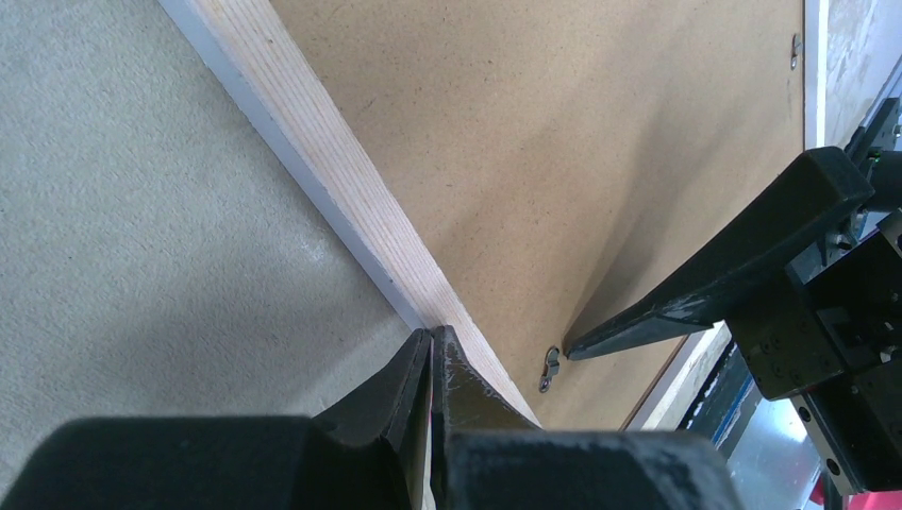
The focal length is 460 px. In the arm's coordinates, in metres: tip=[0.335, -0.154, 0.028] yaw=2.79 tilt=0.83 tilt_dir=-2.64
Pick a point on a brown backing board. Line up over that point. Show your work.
Brown backing board: pixel (574, 128)
Where the gripper would land: (406, 320)
Offset right in the picture: about 0.074 m
Offset up in the picture: about 0.069 m
Picture right, in the arm's axes = (cos(yaw), sin(yaw)) = (cos(2.79), sin(2.79)) = (-0.939, 0.344)
Picture up, in the arm's axes = (-sin(yaw), cos(yaw)) = (-0.344, -0.939)
Move = offset right * picture right + offset up * picture up = 0.074 * (-0.939, 0.344) + 0.069 * (-0.344, -0.939) = (-0.093, -0.039) m
Target = tip + move = (0.335, -0.154) + (-0.093, -0.039) = (0.242, -0.193) m
Length of the move = sqrt((-0.093)^2 + (-0.039)^2) = 0.101 m
Lined up to begin with (within 0.02 m)? 0.101 >= 0.02, so no
